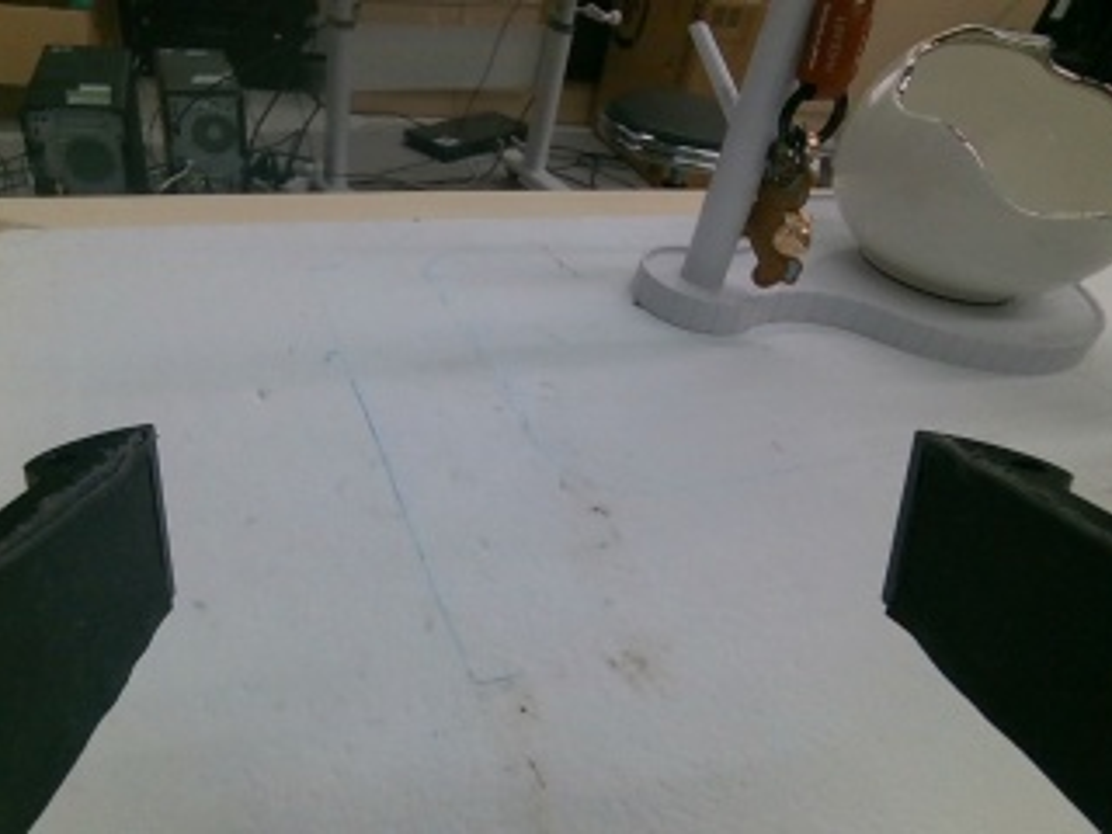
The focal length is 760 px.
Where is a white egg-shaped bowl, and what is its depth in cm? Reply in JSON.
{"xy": [960, 206], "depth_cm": 31.9}
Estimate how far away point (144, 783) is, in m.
0.16
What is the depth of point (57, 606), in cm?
6.8
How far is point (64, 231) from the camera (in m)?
0.34
